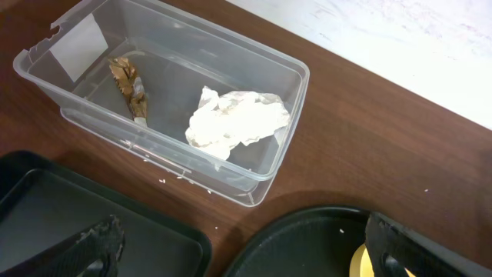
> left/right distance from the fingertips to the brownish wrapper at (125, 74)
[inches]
Measured left/right from the fingertips, the brownish wrapper at (125, 74) sits 7.4 inches to the left.
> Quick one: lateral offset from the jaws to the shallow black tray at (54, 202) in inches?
Centering the tool tip on the shallow black tray at (54, 202) calls for a sideways translation of 9.5 inches to the left.
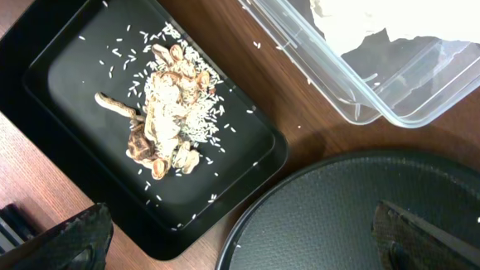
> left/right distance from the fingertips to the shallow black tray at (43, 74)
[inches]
Measured left/right from the fingertips, the shallow black tray at (43, 74) sits 8.7 inches to the left.
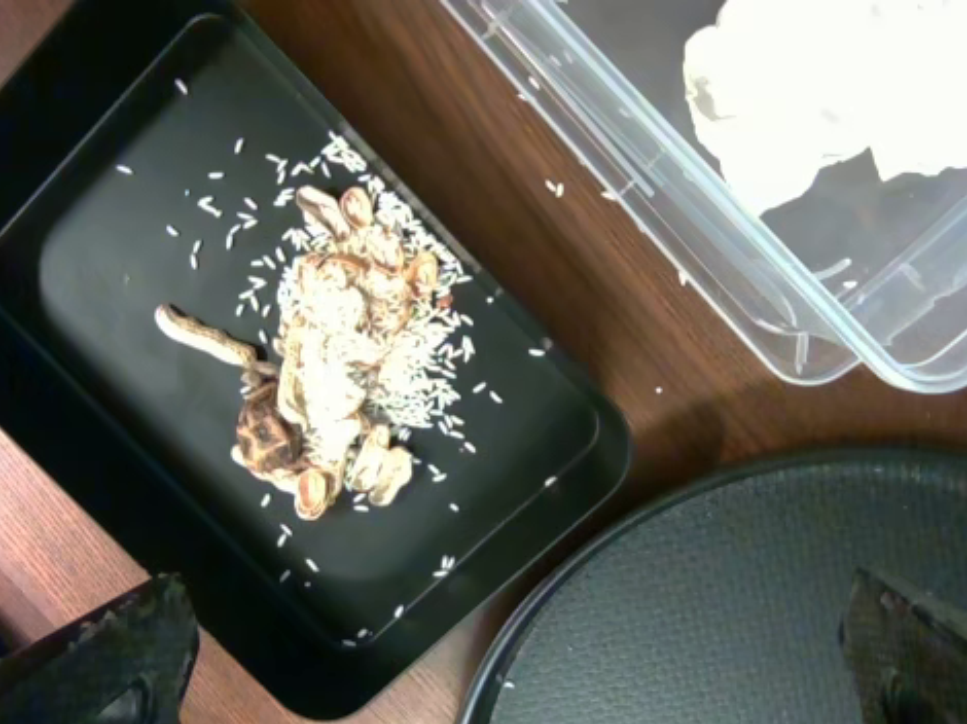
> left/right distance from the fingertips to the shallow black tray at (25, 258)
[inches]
Measured left/right from the fingertips, the shallow black tray at (25, 258) sits 8.7 inches to the left.
